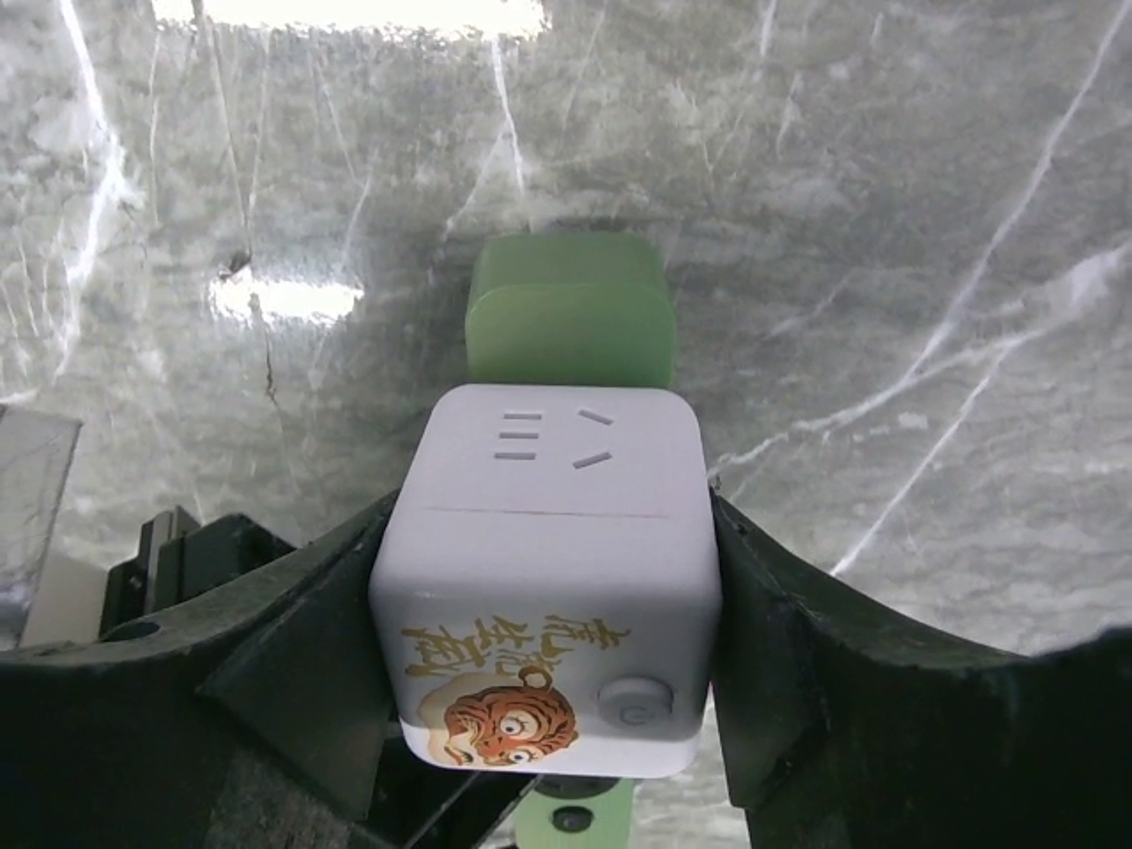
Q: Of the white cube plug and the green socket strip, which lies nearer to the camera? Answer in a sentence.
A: Of the white cube plug and the green socket strip, the camera is closer to the white cube plug.
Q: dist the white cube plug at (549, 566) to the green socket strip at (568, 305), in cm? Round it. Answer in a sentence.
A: From the white cube plug to the green socket strip it is 6 cm.
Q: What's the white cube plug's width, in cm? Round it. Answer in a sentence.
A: From the image, the width of the white cube plug is estimated at 6 cm.
